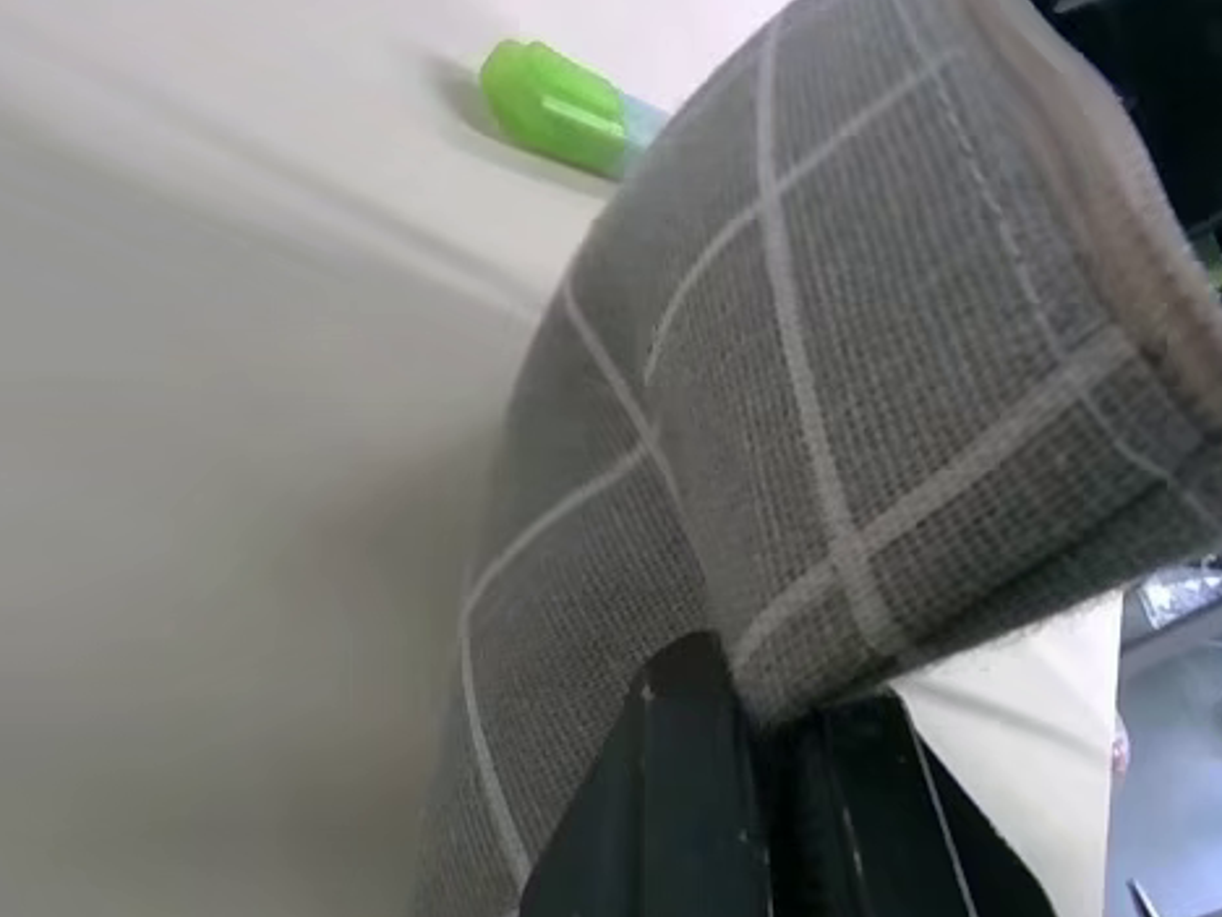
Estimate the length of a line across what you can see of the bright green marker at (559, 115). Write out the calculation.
Physical size ~ 2.8 cm
Endpoints: (539, 155), (586, 65)
Size in pixels = sqrt((586 - 539)**2 + (155 - 65)**2) = 102 px
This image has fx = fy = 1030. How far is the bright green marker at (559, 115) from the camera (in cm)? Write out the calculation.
Distance = focal length * physical size / size in pixels = 1030 * 2.8 / 102 = 28.3 cm
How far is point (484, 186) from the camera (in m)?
0.27
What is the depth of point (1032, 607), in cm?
7.0
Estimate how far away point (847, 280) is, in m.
0.08
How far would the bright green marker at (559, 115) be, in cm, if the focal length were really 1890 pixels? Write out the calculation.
Distance = focal length * physical size / size in pixels = 1890 * 2.8 / 102 = 51.9 cm
